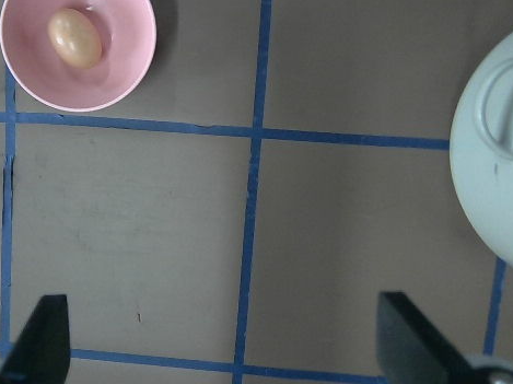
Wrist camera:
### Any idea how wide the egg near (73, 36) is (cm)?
~4.3 cm.

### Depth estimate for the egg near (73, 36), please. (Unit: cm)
~46.7 cm.

